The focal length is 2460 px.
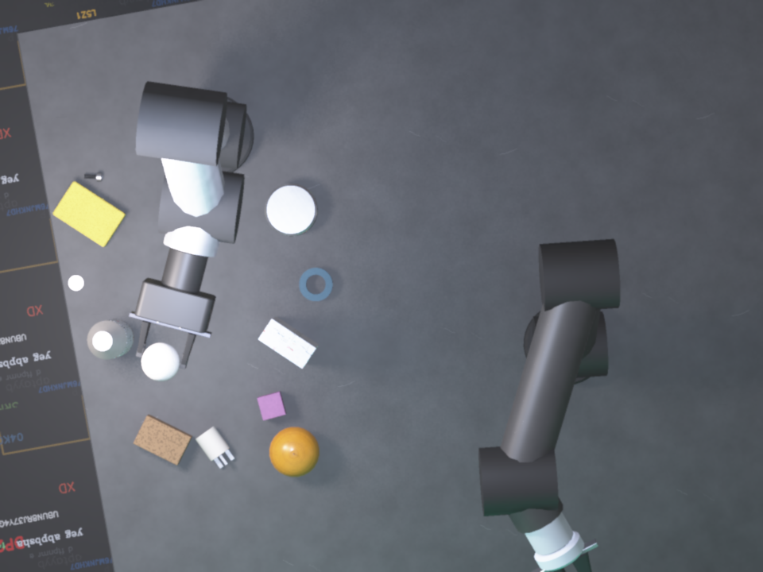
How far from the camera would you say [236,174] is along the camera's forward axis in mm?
3578

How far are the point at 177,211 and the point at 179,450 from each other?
55.3 centimetres

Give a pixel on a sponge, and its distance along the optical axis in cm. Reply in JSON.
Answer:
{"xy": [89, 214], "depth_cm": 395.7}

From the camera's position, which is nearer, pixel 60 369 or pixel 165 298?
pixel 165 298

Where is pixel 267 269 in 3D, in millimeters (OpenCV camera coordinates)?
(-185, -26, 3984)

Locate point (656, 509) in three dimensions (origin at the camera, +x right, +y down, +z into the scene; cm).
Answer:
(44.6, 36.3, 398.7)

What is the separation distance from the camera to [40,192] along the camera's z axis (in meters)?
4.738

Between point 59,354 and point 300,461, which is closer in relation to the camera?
point 300,461

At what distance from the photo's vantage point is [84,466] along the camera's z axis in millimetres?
4741

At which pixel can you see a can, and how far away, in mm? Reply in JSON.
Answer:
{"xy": [291, 210], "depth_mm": 3948}

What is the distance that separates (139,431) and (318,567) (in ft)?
1.198

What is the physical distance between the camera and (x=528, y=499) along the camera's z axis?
140.99 inches

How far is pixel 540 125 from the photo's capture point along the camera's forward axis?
398.2 cm

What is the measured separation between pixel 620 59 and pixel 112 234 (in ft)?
2.855

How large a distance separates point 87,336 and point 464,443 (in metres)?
0.635

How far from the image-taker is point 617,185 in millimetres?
3983

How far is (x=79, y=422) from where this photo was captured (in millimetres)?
4741

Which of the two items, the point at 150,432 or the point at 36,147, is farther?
the point at 36,147

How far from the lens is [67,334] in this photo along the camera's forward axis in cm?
474.0
